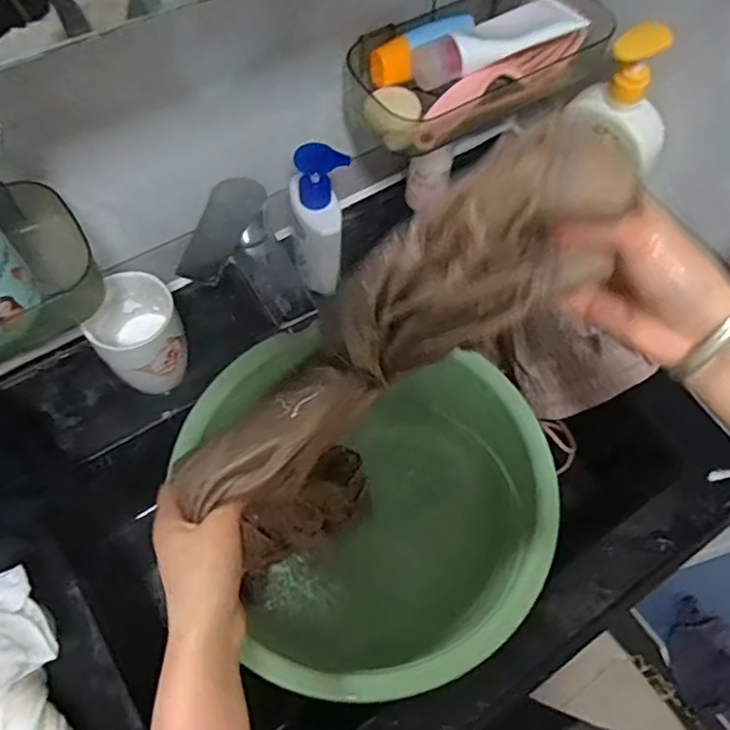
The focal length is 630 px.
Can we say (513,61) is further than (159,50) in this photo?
Yes

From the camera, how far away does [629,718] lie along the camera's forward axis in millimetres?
1259

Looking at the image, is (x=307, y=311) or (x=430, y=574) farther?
(x=430, y=574)

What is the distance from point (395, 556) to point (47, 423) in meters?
0.360

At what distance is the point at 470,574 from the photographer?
0.632 m

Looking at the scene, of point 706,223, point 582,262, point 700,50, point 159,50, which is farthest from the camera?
point 706,223

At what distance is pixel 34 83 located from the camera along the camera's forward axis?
462 millimetres

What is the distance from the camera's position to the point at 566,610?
54.5cm

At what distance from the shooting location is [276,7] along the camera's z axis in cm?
51.6

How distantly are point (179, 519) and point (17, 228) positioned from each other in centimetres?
26.7

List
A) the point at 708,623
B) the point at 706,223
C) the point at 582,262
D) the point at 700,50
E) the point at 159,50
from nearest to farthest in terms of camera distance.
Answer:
the point at 582,262, the point at 159,50, the point at 700,50, the point at 706,223, the point at 708,623

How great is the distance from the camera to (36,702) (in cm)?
46.4

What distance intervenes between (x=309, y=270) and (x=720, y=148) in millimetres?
412

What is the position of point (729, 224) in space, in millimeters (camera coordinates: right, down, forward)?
(352, -136, 610)

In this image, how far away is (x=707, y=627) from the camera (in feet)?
4.310

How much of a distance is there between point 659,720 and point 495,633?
3.318ft

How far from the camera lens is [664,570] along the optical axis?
566mm

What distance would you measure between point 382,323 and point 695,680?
1286mm

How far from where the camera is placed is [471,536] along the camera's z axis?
25.56 inches

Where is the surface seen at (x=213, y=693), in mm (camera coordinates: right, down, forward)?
(-81, 176, 338)

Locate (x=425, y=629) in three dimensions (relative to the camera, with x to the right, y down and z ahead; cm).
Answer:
(5.8, 25.4, 60.5)

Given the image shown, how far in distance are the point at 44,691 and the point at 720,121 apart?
0.741 metres

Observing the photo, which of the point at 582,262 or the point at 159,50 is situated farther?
the point at 159,50
